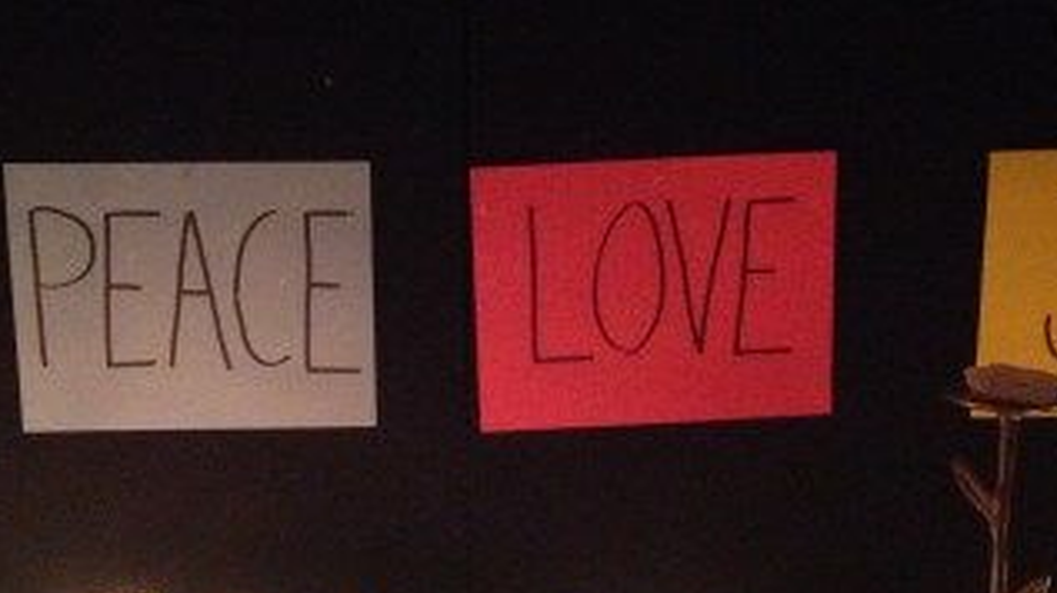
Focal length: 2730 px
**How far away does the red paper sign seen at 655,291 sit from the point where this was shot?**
Estimated at 2.03 meters.

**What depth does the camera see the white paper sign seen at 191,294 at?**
Depth: 2.03 meters.

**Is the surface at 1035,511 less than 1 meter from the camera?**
no

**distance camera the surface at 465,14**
The camera is 1.97 meters from the surface at 465,14.

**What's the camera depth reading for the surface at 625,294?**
2.03 meters or so.

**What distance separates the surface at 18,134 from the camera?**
Depth: 1.99 meters.

